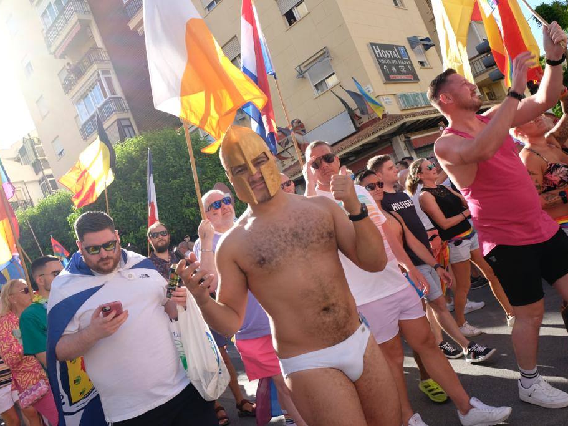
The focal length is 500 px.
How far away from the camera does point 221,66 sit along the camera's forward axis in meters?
3.98

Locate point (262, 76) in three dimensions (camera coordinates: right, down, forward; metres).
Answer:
(-0.23, -1.50, 5.49)

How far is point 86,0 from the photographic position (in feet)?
90.9

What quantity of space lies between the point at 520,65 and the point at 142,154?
55.4 ft

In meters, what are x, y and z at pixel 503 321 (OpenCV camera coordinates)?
(2.50, 1.24, 5.63)

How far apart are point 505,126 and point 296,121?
17.0m

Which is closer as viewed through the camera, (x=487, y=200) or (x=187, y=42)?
(x=487, y=200)

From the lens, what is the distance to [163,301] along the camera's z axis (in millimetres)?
3349

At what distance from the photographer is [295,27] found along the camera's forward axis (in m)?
19.5

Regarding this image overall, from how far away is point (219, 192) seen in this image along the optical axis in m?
5.03

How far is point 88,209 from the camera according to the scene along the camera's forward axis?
1834 centimetres

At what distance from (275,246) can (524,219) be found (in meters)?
1.78

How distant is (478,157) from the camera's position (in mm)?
3070

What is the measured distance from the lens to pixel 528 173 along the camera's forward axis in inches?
146

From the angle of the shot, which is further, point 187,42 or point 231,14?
point 231,14

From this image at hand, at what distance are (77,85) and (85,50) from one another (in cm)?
200

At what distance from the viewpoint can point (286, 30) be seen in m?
19.7

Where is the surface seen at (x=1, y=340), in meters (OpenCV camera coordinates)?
(-3.36, 1.52, 6.00)

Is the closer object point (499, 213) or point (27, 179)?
point (499, 213)

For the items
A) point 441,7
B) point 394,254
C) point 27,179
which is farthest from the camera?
point 27,179

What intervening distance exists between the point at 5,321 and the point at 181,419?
4.02 meters

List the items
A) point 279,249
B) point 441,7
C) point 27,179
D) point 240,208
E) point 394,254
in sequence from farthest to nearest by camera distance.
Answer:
1. point 27,179
2. point 240,208
3. point 441,7
4. point 394,254
5. point 279,249

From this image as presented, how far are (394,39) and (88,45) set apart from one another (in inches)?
686
